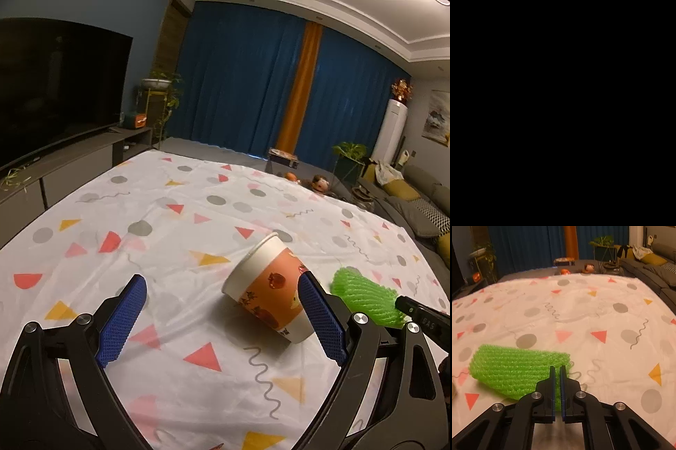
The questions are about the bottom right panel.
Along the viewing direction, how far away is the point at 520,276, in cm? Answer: Approx. 245.7 centimetres.
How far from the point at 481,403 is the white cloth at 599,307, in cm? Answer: Approx. 24.3 centimetres.
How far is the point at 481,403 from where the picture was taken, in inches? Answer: Approx. 4.5 inches.
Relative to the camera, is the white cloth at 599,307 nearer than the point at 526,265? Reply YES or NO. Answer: YES.
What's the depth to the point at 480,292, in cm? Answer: Approx. 36.7 centimetres.
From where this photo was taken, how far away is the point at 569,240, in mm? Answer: Approx. 2174 millimetres.
